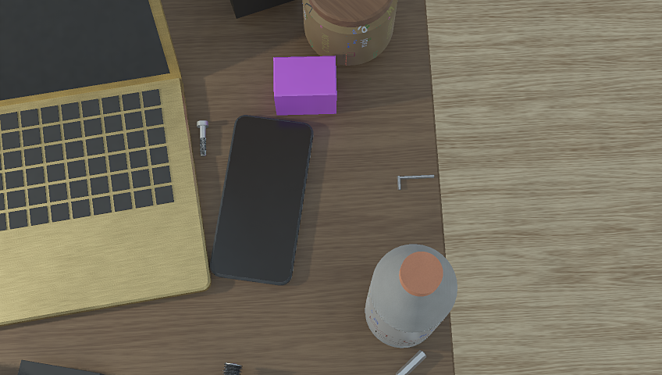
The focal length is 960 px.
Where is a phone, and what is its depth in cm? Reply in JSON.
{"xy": [262, 200], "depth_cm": 87.5}
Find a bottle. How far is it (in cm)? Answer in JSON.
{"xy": [410, 294], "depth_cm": 68.9}
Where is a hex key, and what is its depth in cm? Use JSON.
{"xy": [411, 177], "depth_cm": 88.7}
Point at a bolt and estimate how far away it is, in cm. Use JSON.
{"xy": [203, 136], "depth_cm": 89.1}
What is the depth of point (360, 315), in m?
0.856
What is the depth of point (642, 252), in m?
1.806
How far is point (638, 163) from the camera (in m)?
1.853
